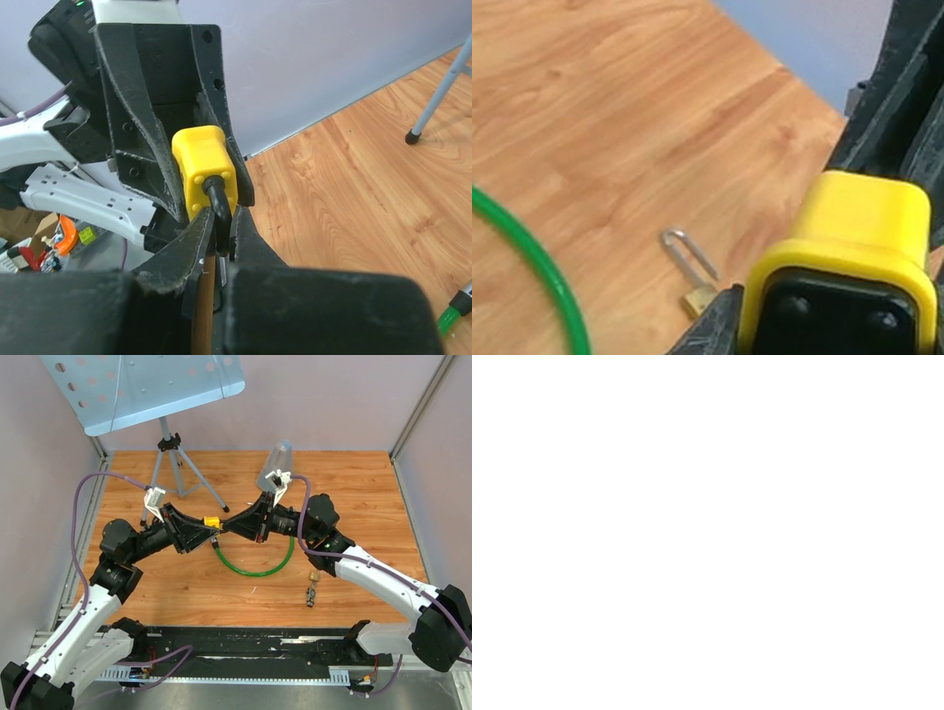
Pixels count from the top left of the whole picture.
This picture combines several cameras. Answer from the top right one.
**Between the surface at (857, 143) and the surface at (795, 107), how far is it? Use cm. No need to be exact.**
65 centimeters

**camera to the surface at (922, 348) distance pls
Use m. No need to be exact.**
0.11 meters

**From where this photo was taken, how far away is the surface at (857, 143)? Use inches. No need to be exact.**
6 inches

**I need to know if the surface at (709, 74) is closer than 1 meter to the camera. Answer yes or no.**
Yes

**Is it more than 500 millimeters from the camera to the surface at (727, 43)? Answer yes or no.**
Yes

